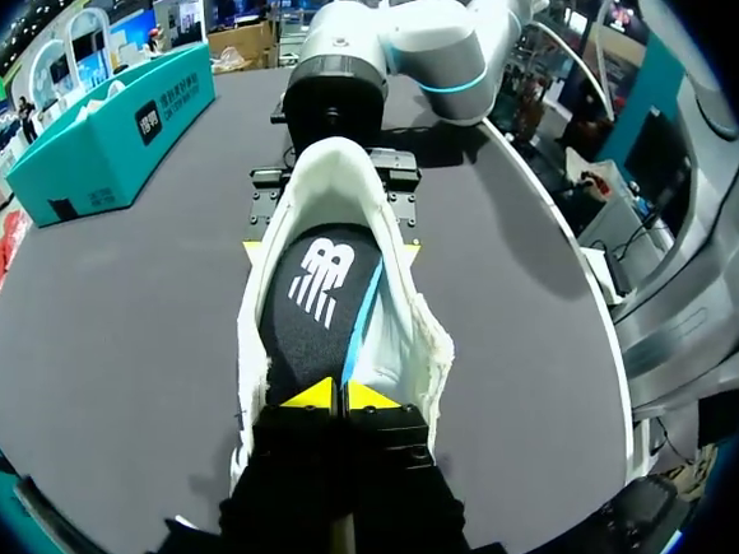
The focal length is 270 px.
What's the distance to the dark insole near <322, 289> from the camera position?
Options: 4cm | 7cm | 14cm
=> 14cm
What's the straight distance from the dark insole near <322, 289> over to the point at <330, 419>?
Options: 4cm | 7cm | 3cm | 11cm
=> 7cm
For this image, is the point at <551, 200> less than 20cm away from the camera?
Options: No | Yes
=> No
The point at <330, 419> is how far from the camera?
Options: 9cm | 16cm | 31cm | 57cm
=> 9cm
